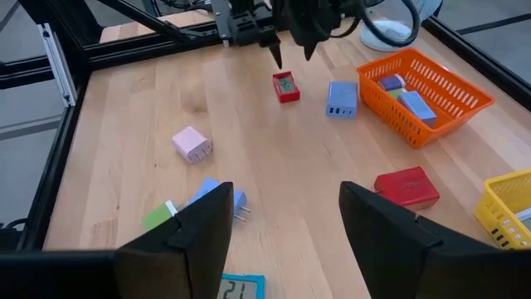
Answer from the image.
In pixel coordinates with the origin at the top-left and y increasing downward, which has the larger y value: the red block at pixel (404, 186) or the blue block at pixel (342, 105)? Answer: the red block
If the wrist rolled 180 degrees so the camera is upside down, would the small red clock at pixel (288, 94) show up to the right or left of the red block at pixel (404, 186)? Answer: right
On which side should I place a label so it stays clear of the red block at pixel (404, 186), left or right? Answer: left
To centre the orange bin at pixel (456, 100) by extending the frame, which side should I extend, left or right? Answer: right
Which side of the frame, left or right, holds the orange bin at pixel (456, 100)? Answer: right
